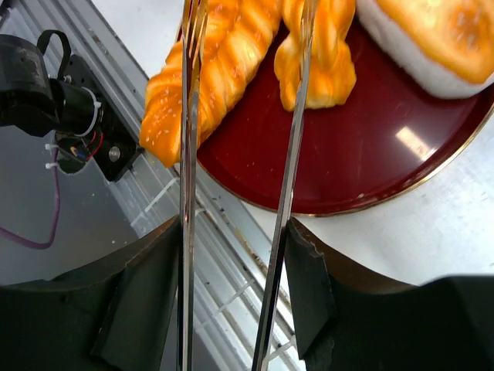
> Suppose another picture is butted against this photo's right edge. Is the bun at pixel <440, 40> nearer that shared border than the opposite edge?
Yes.
> If this image were split down the middle into two tiles, which tile would hold the bun at pixel <440, 40>, left or right?
Right.
